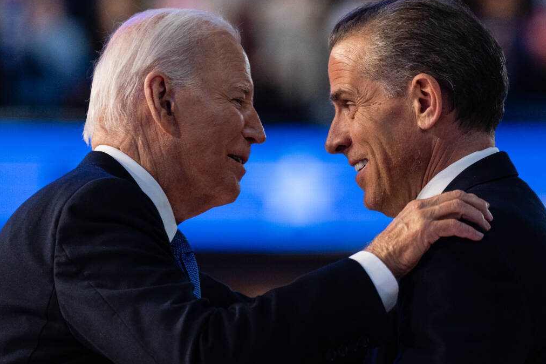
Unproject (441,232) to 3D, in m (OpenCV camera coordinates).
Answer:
(0.38, 0.11, 3.75)

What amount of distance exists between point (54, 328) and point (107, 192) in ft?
1.16

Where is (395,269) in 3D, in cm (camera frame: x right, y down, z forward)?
(29, 21, 389)

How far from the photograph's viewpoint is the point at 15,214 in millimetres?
4313

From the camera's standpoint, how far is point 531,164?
1338cm

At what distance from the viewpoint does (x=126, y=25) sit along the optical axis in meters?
4.91

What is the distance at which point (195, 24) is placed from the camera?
191 inches

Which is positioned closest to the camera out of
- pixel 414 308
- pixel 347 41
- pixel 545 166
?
pixel 414 308

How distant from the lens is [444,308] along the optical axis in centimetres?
362

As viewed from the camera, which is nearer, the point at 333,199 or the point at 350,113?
the point at 350,113

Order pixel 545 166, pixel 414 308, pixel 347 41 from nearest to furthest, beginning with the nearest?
pixel 414 308
pixel 347 41
pixel 545 166

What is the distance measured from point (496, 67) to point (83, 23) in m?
11.7

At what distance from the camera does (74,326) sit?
3924 mm

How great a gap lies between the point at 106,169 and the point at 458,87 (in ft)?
3.14

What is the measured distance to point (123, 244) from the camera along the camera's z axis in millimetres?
3895

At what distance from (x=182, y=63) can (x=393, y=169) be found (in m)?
0.69

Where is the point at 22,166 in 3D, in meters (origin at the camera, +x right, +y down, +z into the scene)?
(-2.05, -0.13, 13.59)

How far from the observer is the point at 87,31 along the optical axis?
15611 mm

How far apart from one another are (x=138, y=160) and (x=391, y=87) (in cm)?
76

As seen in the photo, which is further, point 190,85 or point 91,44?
point 91,44

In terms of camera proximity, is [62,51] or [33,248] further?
[62,51]

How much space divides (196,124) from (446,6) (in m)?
0.88

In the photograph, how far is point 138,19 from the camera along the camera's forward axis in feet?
16.1
